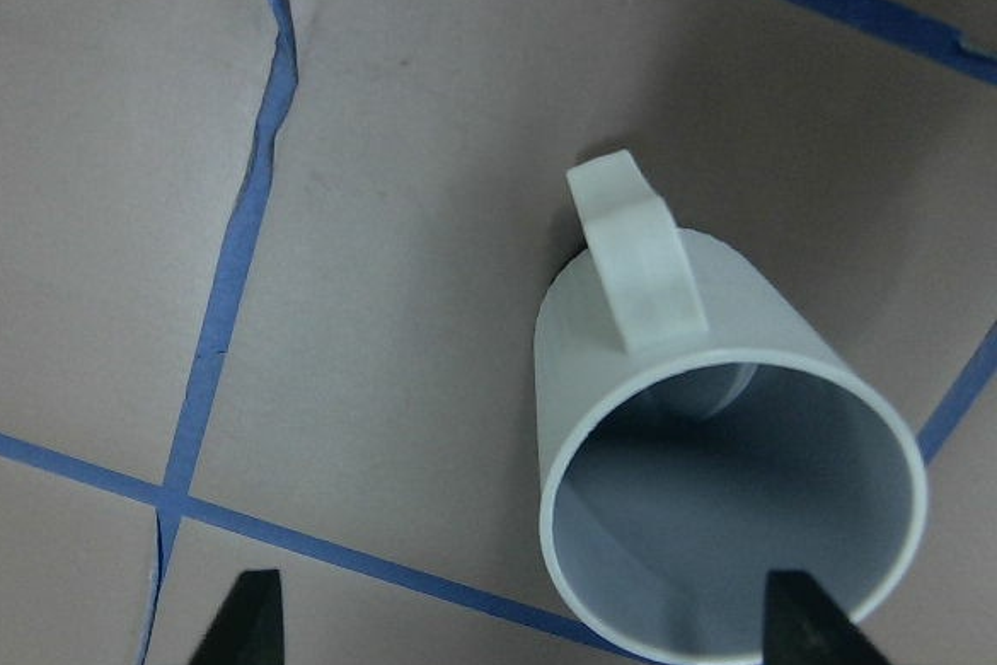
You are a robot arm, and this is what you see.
(1) Distance, please: fingertips to the cup. [centimeters] No need to be exact.
Solution: 12 cm
(2) Up or down, going by the wrist camera, to point the end effector at the handle?
Solution: Up
(3) How far forward must the end effector still travel before its fingertips draw level with the handle in centimeters? No need to be exact.
Solution: 2 cm
(4) Please say whether the handle lies to the right of the robot's hand. (Y/N)
Solution: Y
